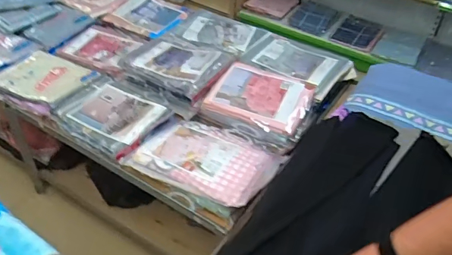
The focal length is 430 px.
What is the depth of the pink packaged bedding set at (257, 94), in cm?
146.1
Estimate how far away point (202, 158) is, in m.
1.29
